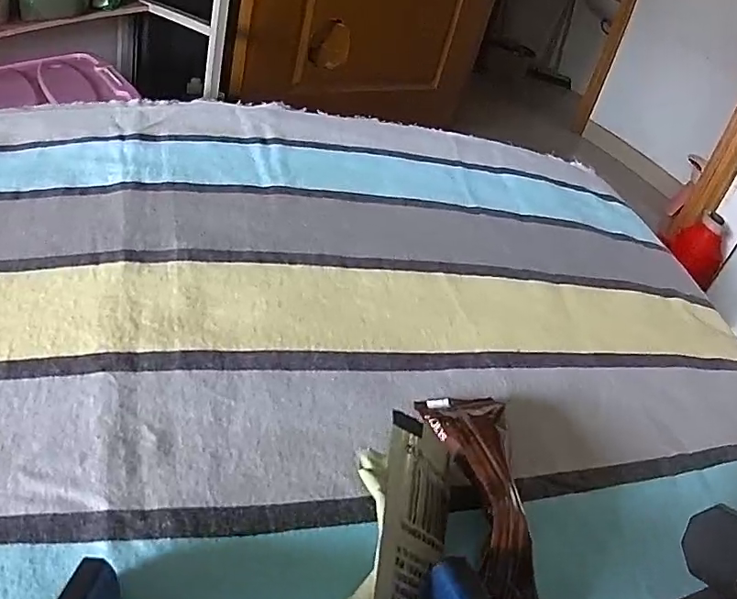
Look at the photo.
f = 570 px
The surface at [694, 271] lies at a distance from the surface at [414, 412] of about 112.6 cm.
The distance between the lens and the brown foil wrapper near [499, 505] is 13.5 cm.
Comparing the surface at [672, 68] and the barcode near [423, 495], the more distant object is the surface at [672, 68].
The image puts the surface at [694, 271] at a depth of 105.8 cm.
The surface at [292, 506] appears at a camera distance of 13.2 cm.
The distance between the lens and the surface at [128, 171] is 23.2 cm.
